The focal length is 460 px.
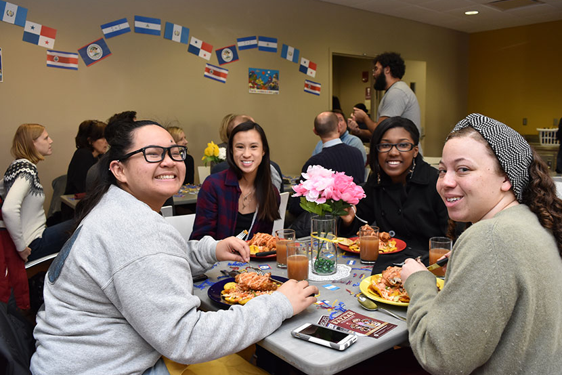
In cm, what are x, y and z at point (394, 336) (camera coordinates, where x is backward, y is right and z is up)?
(-125, 31, -41)

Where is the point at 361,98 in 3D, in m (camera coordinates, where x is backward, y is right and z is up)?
(-8.68, 1.54, 1.69)

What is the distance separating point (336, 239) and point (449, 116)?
760 centimetres

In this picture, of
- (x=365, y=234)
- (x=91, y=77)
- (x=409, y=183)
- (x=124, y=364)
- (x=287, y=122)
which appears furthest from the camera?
(x=287, y=122)

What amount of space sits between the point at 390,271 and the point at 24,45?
4.18m

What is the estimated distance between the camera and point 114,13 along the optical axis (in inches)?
185

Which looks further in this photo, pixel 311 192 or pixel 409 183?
pixel 409 183

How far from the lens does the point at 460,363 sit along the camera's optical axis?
1.05 m

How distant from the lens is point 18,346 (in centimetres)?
121

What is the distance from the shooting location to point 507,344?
1048 mm

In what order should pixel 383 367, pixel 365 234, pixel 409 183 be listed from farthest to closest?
pixel 409 183, pixel 365 234, pixel 383 367

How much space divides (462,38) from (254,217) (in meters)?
7.64

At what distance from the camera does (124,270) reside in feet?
3.78

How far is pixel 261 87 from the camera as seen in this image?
5865mm

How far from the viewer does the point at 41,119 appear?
4.42 meters

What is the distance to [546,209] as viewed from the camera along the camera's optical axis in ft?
3.71

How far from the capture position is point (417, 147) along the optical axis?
2.34 meters

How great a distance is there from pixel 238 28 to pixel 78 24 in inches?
72.3

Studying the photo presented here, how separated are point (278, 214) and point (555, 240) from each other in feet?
5.31

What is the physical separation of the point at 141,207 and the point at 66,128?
12.4ft

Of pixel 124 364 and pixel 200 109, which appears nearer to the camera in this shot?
pixel 124 364

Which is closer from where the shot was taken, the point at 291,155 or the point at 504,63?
the point at 291,155

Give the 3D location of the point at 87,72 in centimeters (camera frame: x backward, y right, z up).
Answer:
(-462, -195, 116)
